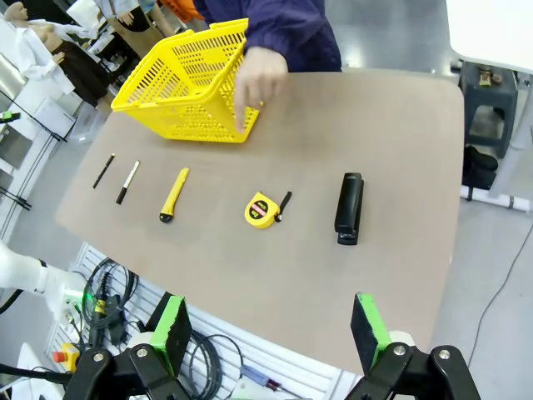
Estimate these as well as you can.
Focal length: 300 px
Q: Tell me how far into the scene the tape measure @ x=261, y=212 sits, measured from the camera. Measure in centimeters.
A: Close to 48.5 cm.
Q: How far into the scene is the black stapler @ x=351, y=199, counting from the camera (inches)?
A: About 15.7 in.
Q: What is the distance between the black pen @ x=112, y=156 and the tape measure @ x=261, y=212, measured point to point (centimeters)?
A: roughly 64.8 cm
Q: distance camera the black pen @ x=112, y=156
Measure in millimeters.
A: About 886 mm from the camera.
